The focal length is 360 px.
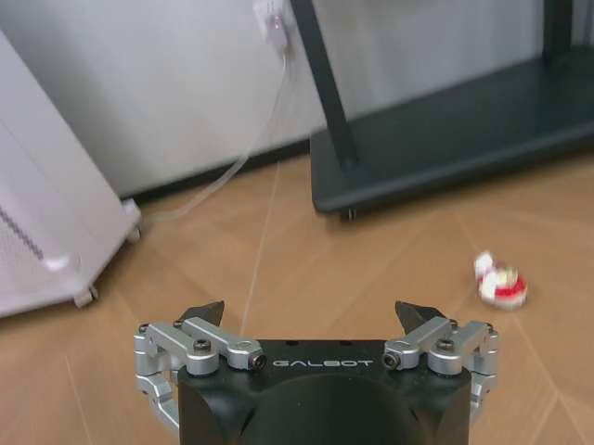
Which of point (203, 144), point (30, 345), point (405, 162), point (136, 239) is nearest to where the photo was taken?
point (405, 162)

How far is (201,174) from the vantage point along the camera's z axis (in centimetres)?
120.1

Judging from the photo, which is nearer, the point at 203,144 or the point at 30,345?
the point at 30,345

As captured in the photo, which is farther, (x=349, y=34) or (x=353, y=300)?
(x=349, y=34)

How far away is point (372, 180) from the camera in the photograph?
0.699m

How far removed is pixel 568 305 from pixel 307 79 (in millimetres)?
810

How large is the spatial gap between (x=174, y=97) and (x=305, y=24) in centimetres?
54.3

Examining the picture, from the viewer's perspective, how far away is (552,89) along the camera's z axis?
0.743m

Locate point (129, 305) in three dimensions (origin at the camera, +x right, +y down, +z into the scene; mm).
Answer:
(-361, 178, 802)

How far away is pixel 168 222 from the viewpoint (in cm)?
110.3

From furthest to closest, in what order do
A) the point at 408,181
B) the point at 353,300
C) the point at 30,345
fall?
the point at 30,345
the point at 408,181
the point at 353,300

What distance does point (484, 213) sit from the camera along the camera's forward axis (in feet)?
2.105

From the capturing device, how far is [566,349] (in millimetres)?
411

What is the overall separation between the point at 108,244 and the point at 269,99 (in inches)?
23.27

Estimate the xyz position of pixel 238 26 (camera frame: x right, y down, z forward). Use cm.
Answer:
(-14.4, -52.8, 95.4)

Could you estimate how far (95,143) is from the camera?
3.843 ft

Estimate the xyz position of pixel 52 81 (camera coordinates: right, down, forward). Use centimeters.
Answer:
(-71.1, -42.9, 106.7)

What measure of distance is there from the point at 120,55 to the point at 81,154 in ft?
1.071

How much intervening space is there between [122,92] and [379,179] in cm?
83.2

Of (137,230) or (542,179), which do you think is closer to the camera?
(542,179)

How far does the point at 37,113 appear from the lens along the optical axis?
2.631 ft

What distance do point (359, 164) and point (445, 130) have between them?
19.5cm

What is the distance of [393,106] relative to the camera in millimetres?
989
